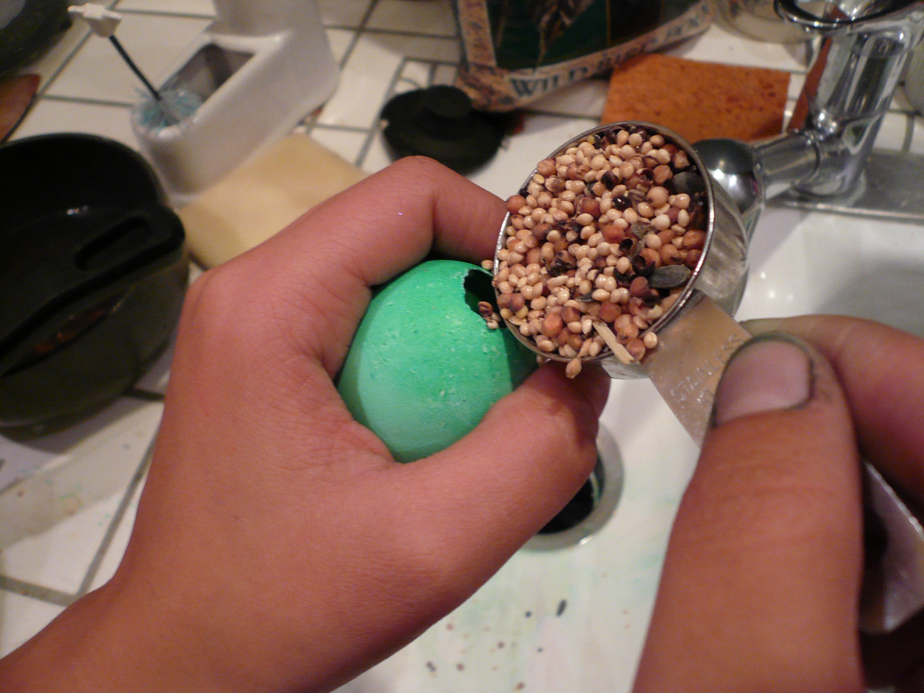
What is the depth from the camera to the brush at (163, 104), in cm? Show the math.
Edge pixels: (72, 5), (182, 122)
Actual size across the view ≈ 9.6 cm
Apparent size = sqrt((182 - 72)^2 + (122 - 5)^2) = 161 px
Focal length ≈ 750 px
Distance from the camera = focal length * actual size / apparent size = 750 * 9.6 / 161 = 44.7 cm
